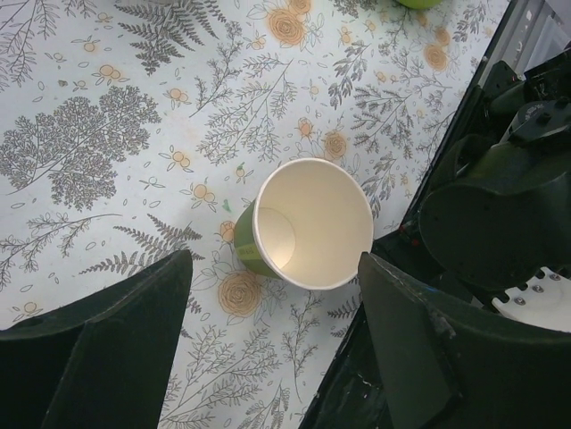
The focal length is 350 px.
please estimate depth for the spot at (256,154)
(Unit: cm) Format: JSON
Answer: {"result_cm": 34.5}
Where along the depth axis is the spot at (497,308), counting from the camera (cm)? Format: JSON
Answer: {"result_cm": 23.6}
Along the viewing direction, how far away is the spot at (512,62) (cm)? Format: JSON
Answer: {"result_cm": 53.7}
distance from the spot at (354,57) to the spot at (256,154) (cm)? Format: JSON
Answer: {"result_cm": 18.4}
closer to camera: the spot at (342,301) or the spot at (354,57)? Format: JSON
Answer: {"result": "spot at (342,301)"}
